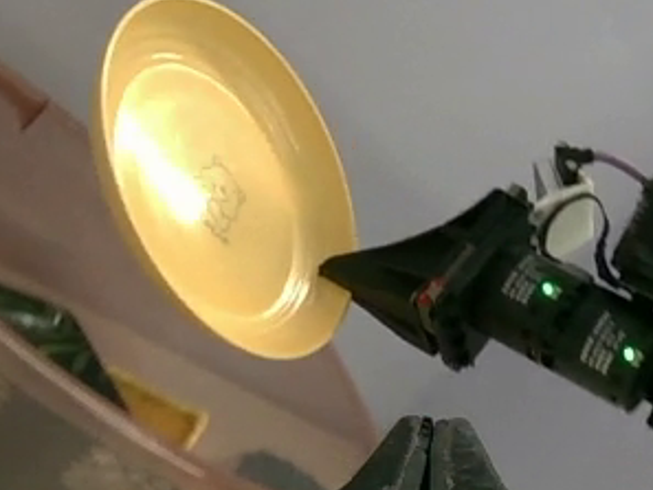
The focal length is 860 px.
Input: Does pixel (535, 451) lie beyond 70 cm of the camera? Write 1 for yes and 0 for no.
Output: 1
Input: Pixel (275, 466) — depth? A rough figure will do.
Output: 65 cm
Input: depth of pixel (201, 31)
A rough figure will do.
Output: 49 cm
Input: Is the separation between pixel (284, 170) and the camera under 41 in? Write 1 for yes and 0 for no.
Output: 1
